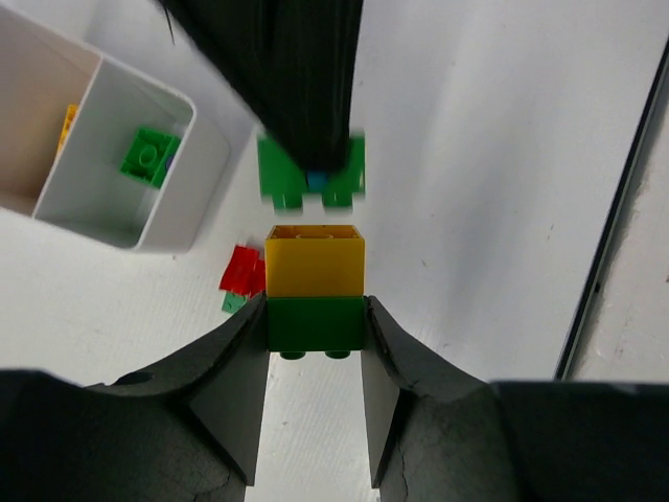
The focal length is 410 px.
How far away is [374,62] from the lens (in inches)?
11.67

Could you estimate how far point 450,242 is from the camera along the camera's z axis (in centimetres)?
28.8

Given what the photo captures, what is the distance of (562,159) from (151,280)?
30.8 centimetres

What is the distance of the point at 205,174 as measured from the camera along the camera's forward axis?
271 millimetres

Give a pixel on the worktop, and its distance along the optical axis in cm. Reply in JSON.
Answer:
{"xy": [470, 157], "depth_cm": 29.0}

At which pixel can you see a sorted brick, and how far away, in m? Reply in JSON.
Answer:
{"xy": [147, 157], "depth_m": 0.248}

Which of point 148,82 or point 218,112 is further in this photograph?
point 218,112

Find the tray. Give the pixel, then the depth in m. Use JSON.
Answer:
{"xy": [204, 157], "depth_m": 0.259}

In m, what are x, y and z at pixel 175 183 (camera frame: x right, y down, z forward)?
(-0.092, -0.041, 0.237)

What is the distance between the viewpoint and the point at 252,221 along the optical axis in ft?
0.970

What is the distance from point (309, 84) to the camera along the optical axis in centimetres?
10.5

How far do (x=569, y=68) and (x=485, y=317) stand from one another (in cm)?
18.7

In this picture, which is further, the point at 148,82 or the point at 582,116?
the point at 582,116

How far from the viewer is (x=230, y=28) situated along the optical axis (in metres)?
0.096

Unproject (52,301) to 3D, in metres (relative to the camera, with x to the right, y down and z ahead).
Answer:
(-0.208, 0.036, 0.300)

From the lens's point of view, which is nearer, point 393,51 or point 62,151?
point 62,151

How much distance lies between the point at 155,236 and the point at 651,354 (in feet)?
1.085

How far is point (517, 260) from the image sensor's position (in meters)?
0.285

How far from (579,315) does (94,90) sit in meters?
0.330

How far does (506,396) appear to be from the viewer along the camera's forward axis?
3.4 cm
